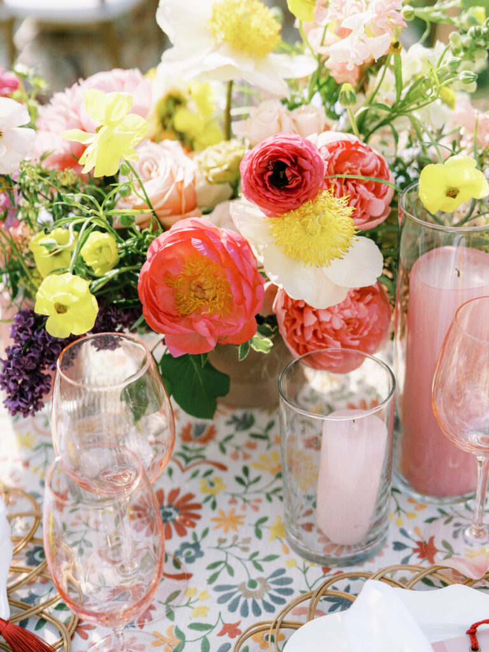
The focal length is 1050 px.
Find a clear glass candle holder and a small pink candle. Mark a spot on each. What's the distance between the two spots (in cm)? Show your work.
Clear glass candle holder: pixel (337, 454), depth ≈ 73.7 cm
Small pink candle: pixel (350, 474), depth ≈ 74.2 cm
Gap in the image plane ≈ 1.8 cm
Depth gap = 74.2 - 73.7 = 0.5 cm
Straight-line distance = sqrt(gap in the image plane^2 + depth gap^2) = sqrt(1.8^2 + 0.5^2) = 1.9 cm
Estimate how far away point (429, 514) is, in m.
0.81
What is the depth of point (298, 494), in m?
0.77
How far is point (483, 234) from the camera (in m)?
0.72
